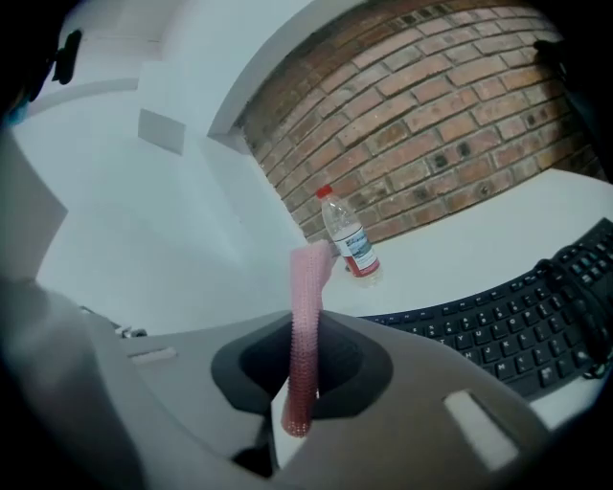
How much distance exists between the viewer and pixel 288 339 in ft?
0.256

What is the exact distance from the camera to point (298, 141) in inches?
16.84

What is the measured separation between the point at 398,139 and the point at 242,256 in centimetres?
55.1

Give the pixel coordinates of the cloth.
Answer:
(307, 316)

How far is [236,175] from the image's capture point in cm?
46.9

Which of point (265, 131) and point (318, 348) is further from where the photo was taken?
point (265, 131)

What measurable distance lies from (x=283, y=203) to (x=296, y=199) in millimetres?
67

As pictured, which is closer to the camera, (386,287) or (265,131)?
(386,287)

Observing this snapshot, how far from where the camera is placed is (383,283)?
0.273 m

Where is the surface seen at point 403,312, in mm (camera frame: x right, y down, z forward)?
(127, 93, 157)

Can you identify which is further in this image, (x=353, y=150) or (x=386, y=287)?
(x=353, y=150)

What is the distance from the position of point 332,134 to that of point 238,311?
58.4cm

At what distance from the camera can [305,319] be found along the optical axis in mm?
81

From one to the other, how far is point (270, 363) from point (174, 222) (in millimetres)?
497

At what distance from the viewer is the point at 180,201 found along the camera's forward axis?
0.392m

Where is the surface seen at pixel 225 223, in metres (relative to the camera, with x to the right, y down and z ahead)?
(-0.250, -0.055, 0.408)

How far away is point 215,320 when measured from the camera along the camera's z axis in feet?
1.072

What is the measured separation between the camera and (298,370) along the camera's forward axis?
0.247 ft
